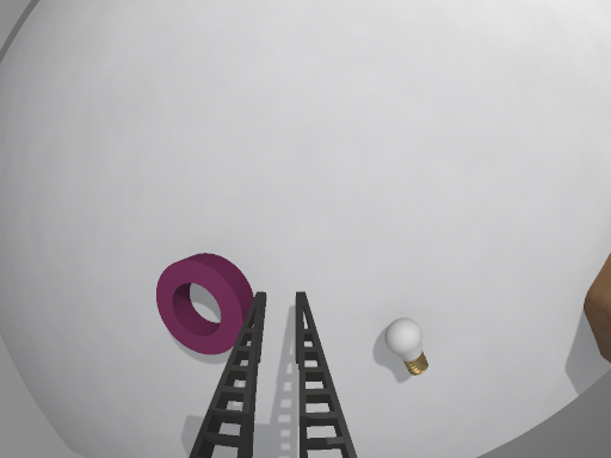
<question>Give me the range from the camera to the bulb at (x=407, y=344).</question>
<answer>The estimated depth of the bulb at (x=407, y=344) from the camera is 11.5 centimetres.</answer>
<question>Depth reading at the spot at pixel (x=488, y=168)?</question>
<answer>The depth at the spot at pixel (x=488, y=168) is 11.7 centimetres.</answer>
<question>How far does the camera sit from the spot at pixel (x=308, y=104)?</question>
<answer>The estimated depth of the spot at pixel (x=308, y=104) from the camera is 12.9 centimetres.</answer>
